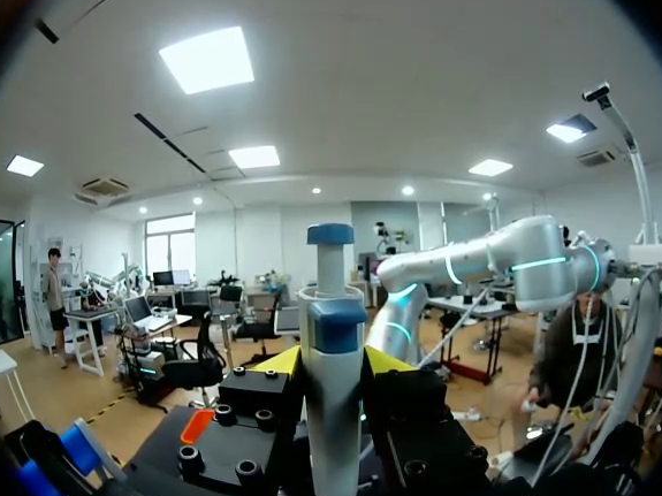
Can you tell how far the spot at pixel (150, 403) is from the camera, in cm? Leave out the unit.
144.7

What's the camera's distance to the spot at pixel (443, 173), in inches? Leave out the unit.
154.2

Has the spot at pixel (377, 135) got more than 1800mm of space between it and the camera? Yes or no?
Yes.

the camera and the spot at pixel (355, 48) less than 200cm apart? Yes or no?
Yes.

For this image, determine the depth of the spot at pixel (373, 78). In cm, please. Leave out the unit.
165.1

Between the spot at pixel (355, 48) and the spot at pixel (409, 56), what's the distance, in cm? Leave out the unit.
41.0

